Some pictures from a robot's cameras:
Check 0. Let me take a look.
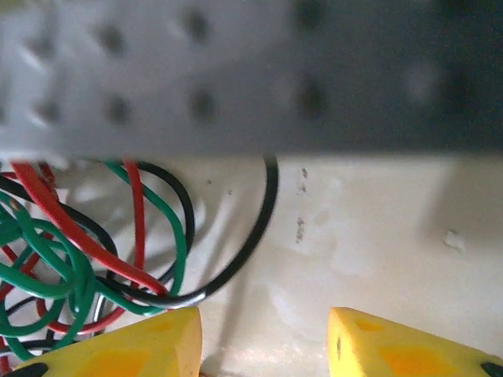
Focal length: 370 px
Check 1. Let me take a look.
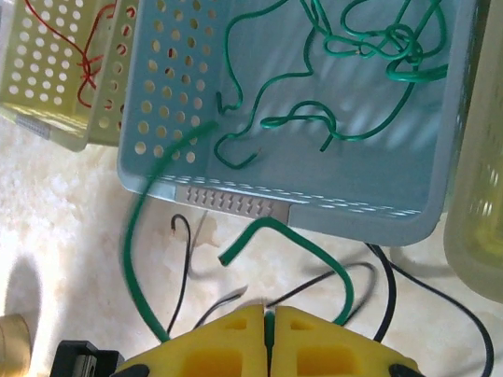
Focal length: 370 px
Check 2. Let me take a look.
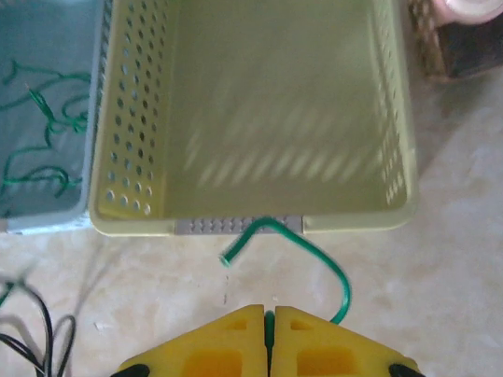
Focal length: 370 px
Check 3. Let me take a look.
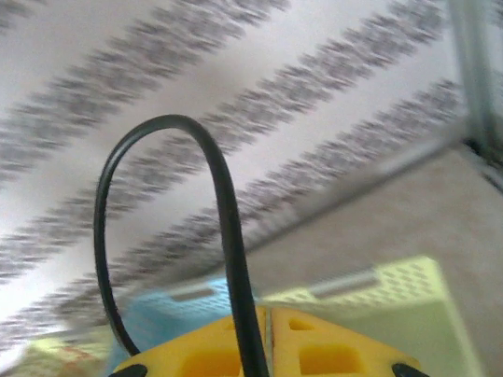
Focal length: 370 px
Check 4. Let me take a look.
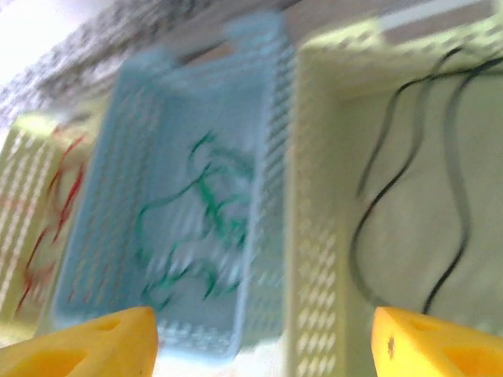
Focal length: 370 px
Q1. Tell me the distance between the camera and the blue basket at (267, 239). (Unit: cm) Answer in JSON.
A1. {"value_cm": 27.1}

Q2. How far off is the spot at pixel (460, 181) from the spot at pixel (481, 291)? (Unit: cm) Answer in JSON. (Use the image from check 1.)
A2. {"value_cm": 3.9}

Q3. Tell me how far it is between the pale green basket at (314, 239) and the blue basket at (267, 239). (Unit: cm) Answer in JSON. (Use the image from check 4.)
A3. {"value_cm": 3.4}

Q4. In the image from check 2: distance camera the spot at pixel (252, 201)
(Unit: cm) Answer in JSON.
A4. {"value_cm": 30.8}

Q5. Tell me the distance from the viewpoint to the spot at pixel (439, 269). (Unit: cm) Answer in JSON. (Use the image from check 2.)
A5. {"value_cm": 26.1}

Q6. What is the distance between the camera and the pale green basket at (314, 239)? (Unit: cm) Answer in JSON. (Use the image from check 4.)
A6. {"value_cm": 26.8}

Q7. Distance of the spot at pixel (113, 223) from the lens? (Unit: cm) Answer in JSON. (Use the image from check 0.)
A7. {"value_cm": 14.0}

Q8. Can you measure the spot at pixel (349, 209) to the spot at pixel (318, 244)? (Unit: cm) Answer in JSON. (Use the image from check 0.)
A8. {"value_cm": 1.4}

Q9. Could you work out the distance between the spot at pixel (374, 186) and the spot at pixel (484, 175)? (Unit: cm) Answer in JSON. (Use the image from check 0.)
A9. {"value_cm": 2.6}

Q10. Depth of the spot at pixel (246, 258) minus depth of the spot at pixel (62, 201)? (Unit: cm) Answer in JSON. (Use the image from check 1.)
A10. {"value_cm": -18.2}

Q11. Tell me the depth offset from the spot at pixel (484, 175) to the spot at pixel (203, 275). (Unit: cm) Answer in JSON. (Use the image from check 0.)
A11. {"value_cm": 3.8}

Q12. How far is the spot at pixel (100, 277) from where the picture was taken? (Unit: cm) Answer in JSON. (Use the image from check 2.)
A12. {"value_cm": 32.8}

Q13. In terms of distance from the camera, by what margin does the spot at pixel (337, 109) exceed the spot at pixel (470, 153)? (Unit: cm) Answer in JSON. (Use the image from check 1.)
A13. {"value_cm": 12.0}

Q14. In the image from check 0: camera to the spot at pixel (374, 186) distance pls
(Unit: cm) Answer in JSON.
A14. {"value_cm": 9.7}

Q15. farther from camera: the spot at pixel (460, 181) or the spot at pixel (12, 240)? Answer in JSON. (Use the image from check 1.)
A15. {"value": "spot at pixel (12, 240)"}

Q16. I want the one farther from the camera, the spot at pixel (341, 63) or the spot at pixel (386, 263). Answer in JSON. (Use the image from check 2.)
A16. {"value": "spot at pixel (341, 63)"}

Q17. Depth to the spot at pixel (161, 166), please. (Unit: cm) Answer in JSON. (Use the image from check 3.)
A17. {"value_cm": 52.3}

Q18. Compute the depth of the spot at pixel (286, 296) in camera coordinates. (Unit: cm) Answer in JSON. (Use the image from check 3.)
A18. {"value_cm": 43.0}

